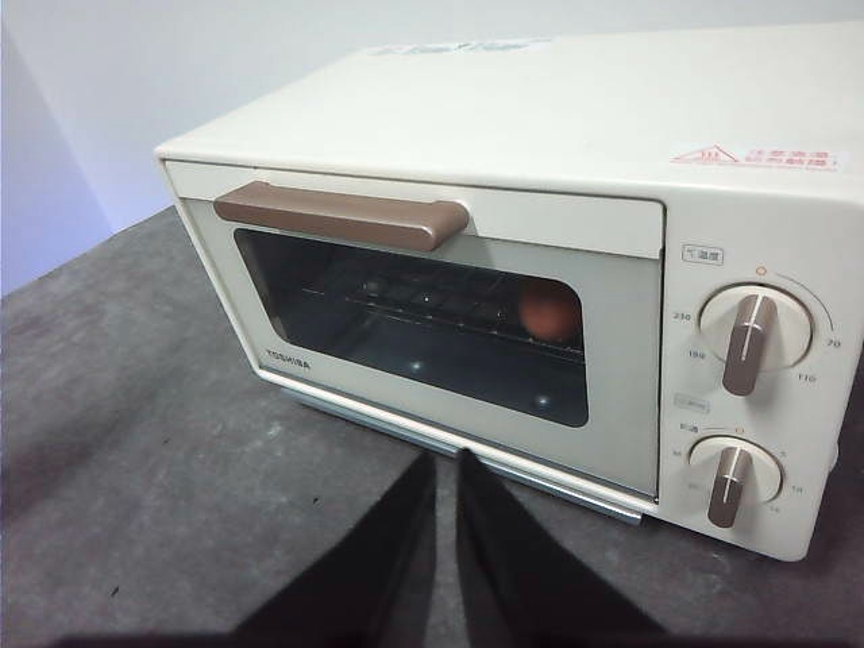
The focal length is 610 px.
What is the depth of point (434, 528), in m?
0.11
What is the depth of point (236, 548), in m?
0.37
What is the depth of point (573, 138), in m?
0.25
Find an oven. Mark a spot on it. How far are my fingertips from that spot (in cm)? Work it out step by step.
Where the fingertips would meet: at (447, 468), depth ≈ 12.3 cm
Oven: at (542, 122), depth ≈ 27.5 cm
Ahead = object depth − fingertip depth = 27.5 − 12.3 = 15.2 cm
Right of the fingertips ≈ 4.4 cm
Down from the fingertips ≈ -12.0 cm
Straight-line distance = √(ahead² + right² + down²) = √(15.2² + 4.4² + (-12.0)²) = 19.9 cm
